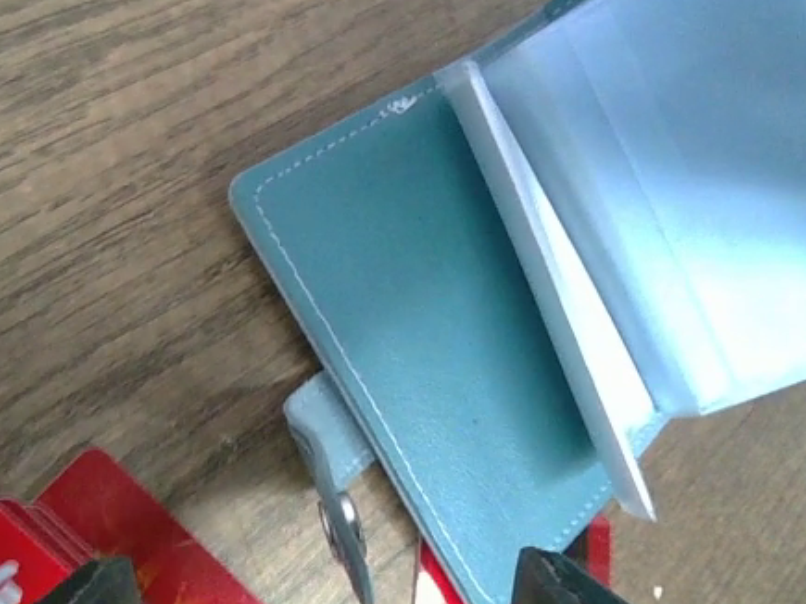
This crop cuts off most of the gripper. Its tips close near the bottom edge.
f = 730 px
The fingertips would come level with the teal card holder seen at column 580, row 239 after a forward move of 9.2 centimetres.
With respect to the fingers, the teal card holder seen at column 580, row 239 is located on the right.
